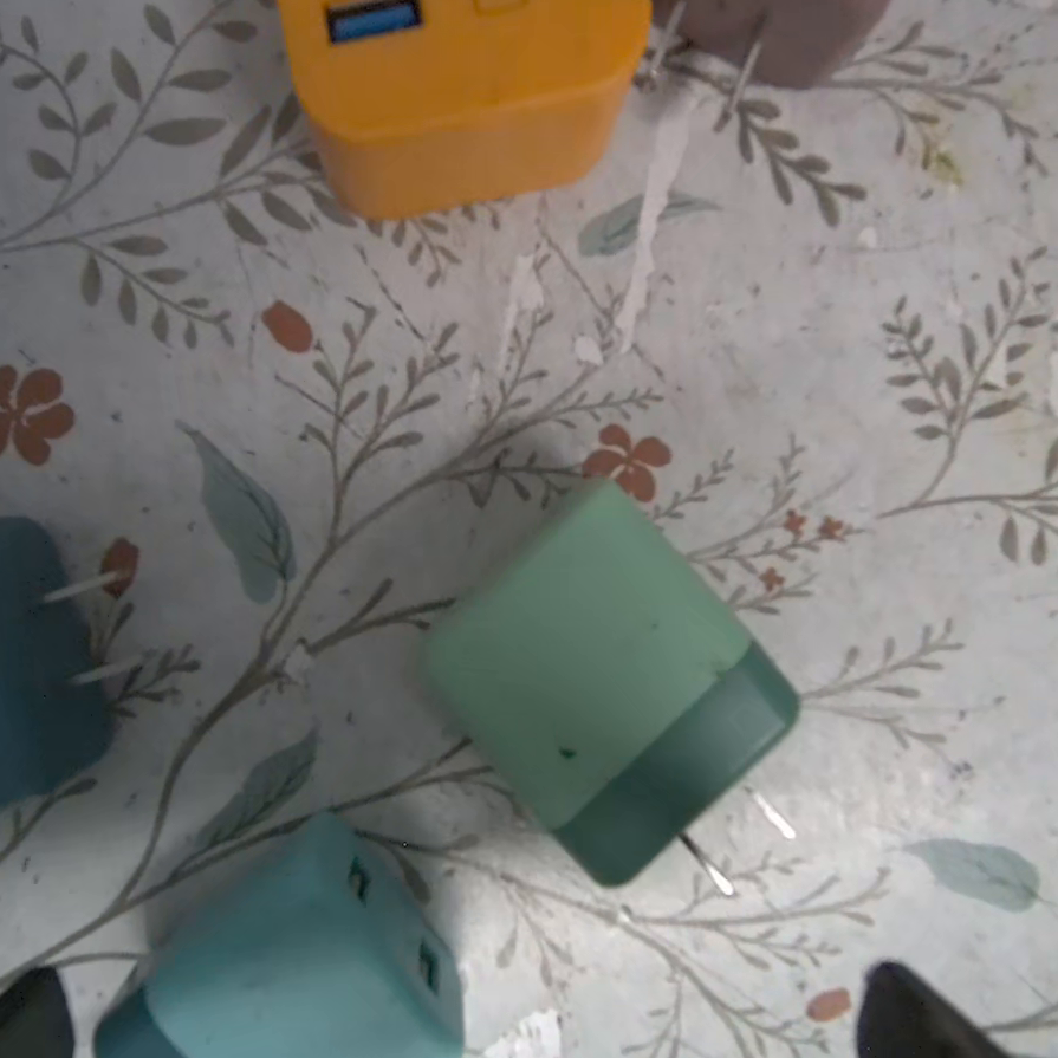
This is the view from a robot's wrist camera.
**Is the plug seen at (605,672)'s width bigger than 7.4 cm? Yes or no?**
no

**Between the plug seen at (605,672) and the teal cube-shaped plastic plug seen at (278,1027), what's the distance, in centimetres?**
about 6.8 cm

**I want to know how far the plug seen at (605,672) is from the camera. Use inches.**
about 4.6 in

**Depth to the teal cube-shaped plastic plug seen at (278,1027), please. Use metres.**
about 0.116 m

